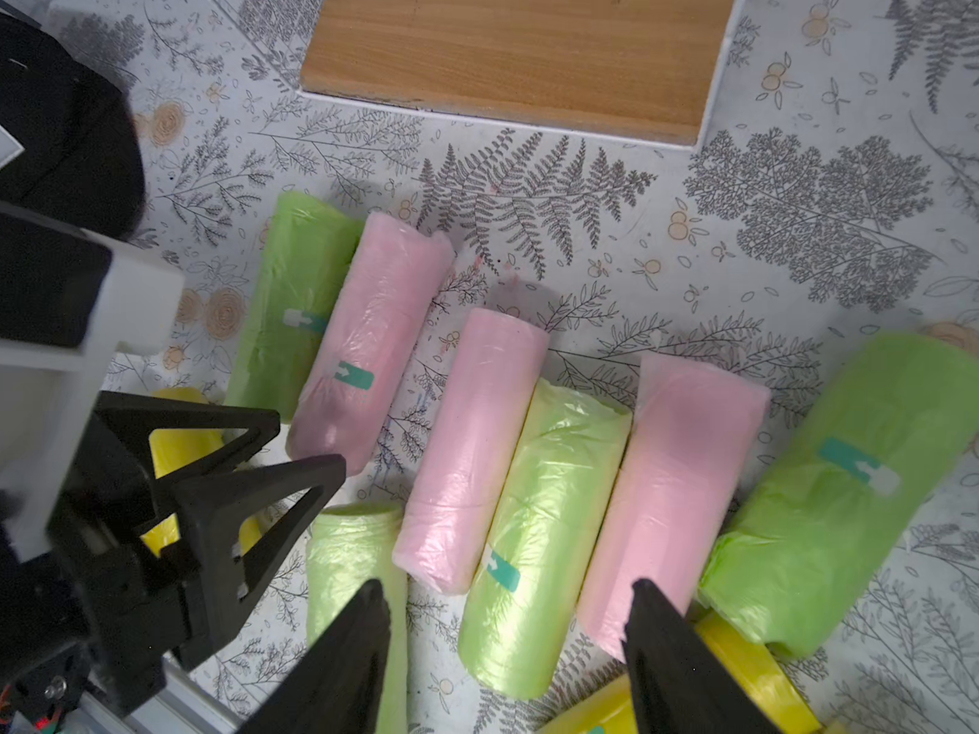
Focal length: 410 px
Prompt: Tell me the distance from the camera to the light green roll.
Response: ~7.8 inches

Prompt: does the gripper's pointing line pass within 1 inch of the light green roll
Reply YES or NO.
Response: NO

